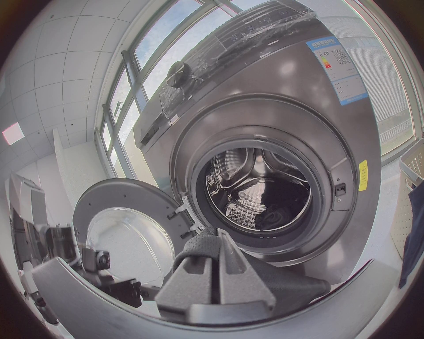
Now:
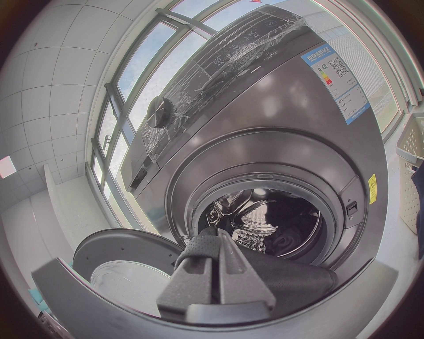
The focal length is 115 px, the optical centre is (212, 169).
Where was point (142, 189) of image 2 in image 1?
[152, 144]
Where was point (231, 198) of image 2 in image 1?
[232, 171]
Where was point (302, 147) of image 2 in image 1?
[297, 116]
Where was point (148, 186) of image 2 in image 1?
[157, 142]
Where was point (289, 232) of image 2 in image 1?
[280, 211]
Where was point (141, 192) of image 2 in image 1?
[150, 147]
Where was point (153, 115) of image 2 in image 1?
[172, 76]
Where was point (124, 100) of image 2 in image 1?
[140, 69]
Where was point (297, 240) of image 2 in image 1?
[286, 218]
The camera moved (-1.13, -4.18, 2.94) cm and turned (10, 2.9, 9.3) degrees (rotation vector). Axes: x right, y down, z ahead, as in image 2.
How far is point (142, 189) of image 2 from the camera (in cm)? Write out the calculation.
Same point in image 1: (152, 144)
Lens distortion: too large to triangulate
Depth ≈ 28.7 cm
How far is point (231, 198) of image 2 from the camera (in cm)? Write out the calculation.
Same point in image 1: (232, 171)
Lens distortion: small
With the camera's turn undone = (232, 171) rotated by (-10, -2.9, -9.3) degrees = (228, 188)
Parallax in y = 188 - 198 = -10 px
Pixels from centre = 188 - 169 = 19 px
Depth = (focal length · move down - pixels from centre · move ahead) / parallax = (115 · (-4.18) - 19 · 2.94) / (-10) = (-480.7 - 55.86) / (-10) = -536.56 / (-10) = 53.7 cm
